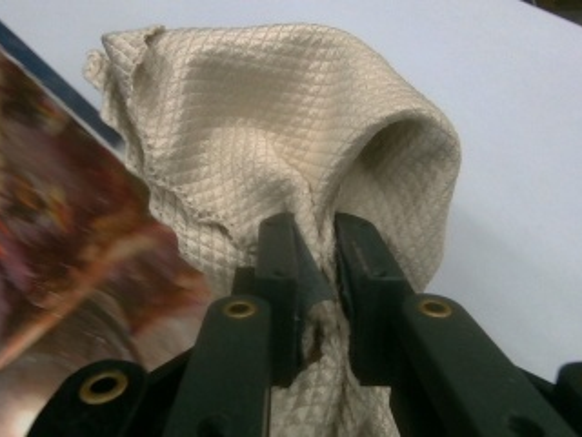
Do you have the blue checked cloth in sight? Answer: no
Point to a beige quilted cloth, then give the depth in centimetres. If something is missing from the image, reply "skip". Answer: (273, 128), 11.2 cm
Say the depth of point (351, 95). Give it in centimetres. Tell me briefly. Answer: Roughly 9.8 cm from the viewpoint.
